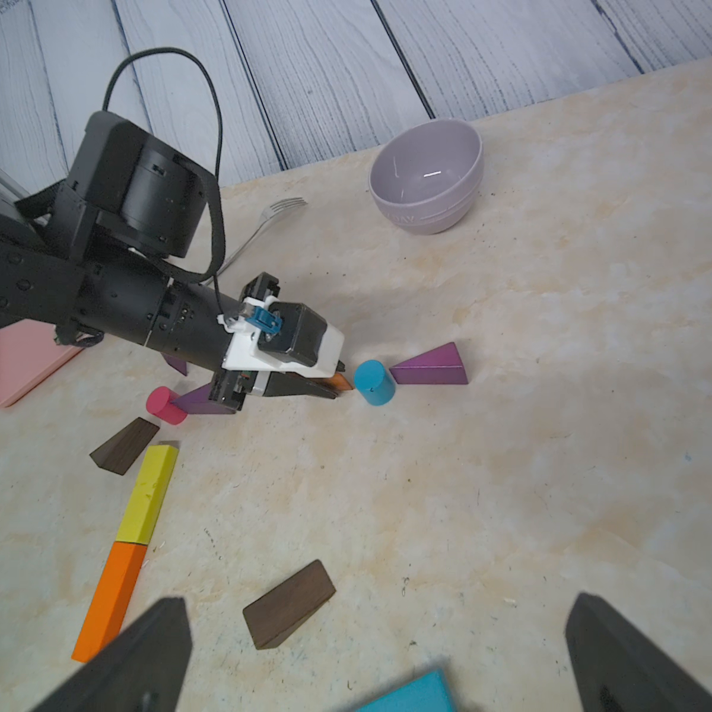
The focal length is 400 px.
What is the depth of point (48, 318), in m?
0.22
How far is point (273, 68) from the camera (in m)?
0.52
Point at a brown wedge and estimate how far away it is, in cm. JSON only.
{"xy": [289, 603], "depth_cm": 29.2}
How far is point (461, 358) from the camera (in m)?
0.35
